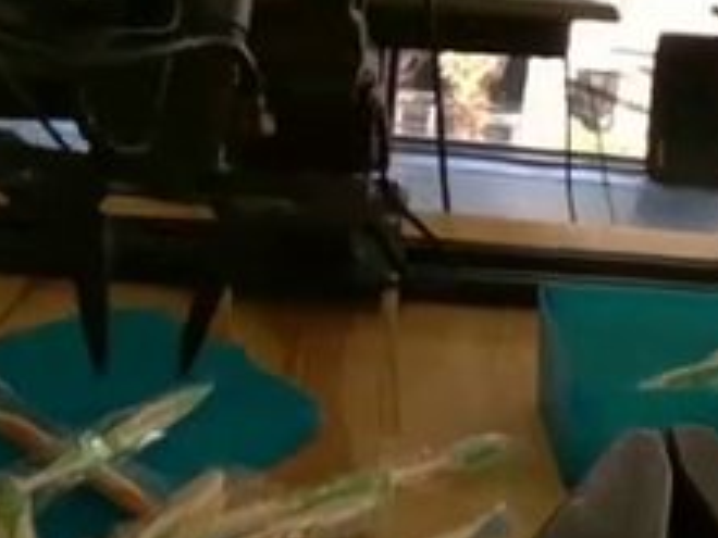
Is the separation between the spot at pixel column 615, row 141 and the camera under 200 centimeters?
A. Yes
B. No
B. No
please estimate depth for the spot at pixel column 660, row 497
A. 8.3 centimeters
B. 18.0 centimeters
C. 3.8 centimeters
A. 8.3 centimeters
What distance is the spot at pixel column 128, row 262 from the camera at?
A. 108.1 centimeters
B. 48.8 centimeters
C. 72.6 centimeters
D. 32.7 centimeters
C. 72.6 centimeters
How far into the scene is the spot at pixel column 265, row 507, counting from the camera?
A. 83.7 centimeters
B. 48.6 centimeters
B. 48.6 centimeters
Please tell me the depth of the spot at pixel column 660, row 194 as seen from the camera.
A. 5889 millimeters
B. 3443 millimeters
B. 3443 millimeters
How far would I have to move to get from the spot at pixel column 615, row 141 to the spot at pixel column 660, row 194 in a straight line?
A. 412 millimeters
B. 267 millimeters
B. 267 millimeters
